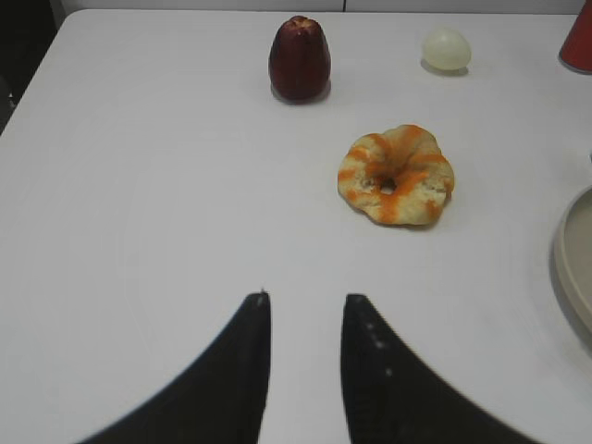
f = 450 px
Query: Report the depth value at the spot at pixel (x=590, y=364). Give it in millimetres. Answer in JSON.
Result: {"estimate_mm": 333}
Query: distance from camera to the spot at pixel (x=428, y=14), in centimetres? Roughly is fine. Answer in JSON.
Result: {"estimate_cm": 65}
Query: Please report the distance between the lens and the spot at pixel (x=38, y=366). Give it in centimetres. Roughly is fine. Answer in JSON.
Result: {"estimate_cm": 31}
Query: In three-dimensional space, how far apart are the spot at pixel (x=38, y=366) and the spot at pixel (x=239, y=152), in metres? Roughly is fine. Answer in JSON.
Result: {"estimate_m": 0.24}
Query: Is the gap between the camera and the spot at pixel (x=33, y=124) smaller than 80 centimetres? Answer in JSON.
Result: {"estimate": true}
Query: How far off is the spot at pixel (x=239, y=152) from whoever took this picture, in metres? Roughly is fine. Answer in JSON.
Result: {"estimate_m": 0.45}
